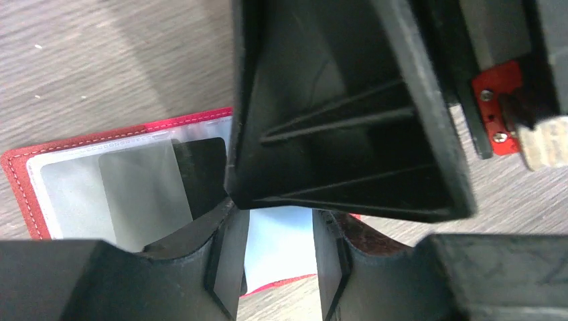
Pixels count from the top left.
What depth would a depth sensor at the camera report for the surface at (510, 255), in cm?
3 cm
From where this photo was taken, how far away is the surface at (171, 150), in cm?
14 cm
Depth of the surface at (102, 146) from the viewer, in cm?
14 cm
